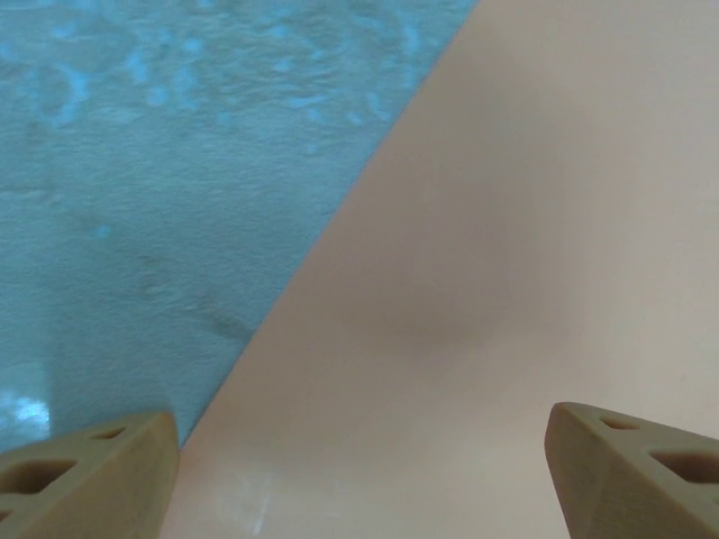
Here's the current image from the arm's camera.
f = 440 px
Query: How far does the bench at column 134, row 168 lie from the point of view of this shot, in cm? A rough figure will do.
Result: 9 cm.
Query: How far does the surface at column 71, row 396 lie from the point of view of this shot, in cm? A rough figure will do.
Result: 9 cm.
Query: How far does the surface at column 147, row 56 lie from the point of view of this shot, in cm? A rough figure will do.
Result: 9 cm.
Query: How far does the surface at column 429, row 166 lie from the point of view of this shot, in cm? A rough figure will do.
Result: 10 cm.
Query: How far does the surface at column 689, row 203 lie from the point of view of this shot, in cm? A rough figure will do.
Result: 13 cm.
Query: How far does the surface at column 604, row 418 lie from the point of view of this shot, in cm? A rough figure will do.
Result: 8 cm.
